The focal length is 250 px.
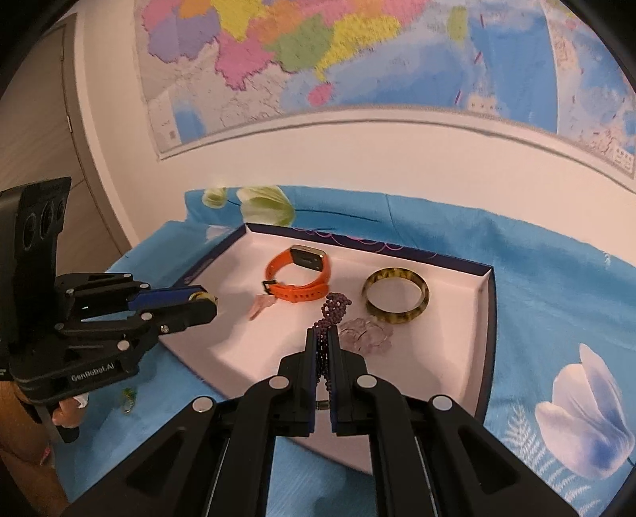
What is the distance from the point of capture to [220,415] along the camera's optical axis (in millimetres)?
66

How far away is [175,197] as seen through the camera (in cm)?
56.7

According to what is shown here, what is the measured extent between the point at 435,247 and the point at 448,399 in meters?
0.228

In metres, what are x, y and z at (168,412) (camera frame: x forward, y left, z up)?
(0.155, 0.129, -0.118)

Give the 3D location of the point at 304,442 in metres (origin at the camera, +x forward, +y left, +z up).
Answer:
(0.131, 0.010, -0.109)

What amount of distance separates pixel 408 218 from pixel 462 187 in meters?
0.077

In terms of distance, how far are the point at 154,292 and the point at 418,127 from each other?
11.43 inches

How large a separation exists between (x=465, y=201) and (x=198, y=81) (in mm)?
466

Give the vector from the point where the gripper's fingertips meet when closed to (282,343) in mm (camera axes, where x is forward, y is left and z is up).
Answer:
(68, 32, -21)

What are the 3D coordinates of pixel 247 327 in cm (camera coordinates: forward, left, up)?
(21.5, 6.6, -4.9)

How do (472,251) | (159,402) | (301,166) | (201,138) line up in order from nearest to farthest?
(159,402), (472,251), (301,166), (201,138)

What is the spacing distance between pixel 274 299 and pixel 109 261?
129.7 cm

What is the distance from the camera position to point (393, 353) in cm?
17.3

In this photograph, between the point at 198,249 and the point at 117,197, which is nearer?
the point at 198,249

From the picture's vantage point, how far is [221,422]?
64 millimetres

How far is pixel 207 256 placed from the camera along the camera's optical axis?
27.2 cm

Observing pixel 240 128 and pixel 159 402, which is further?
pixel 240 128

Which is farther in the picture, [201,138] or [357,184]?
[201,138]

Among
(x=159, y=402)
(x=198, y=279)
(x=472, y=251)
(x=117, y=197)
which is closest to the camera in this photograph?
(x=159, y=402)

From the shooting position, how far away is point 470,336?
0.168 metres

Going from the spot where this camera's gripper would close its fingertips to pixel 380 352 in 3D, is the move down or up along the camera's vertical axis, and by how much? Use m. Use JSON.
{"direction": "down", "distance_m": 0.023}

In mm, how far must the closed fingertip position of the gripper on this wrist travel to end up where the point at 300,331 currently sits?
78

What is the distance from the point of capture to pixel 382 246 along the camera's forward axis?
0.758 ft

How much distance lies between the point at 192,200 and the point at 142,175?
368 millimetres

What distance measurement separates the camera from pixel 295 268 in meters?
0.266

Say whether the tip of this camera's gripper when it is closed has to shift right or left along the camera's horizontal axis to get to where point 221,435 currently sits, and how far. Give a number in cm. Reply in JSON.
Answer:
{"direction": "left", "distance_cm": 3.3}

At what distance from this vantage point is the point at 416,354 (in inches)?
6.65
